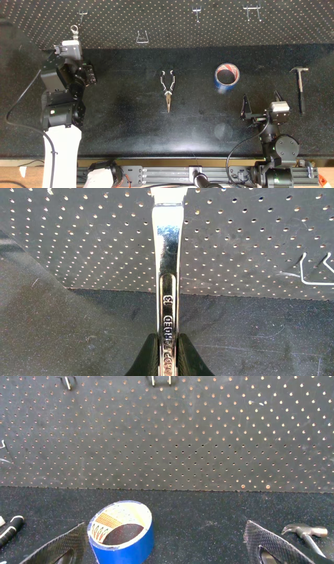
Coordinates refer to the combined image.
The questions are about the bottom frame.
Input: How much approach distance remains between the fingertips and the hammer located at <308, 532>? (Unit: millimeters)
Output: It's 116 millimeters.
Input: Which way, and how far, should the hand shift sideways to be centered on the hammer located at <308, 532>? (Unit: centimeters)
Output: Approximately 21.6 centimeters right.
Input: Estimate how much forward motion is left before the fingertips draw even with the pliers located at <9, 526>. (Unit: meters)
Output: 0.138 meters in the pointing direction.
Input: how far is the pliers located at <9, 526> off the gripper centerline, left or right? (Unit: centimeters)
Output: Estimate: 27.7 centimeters left.
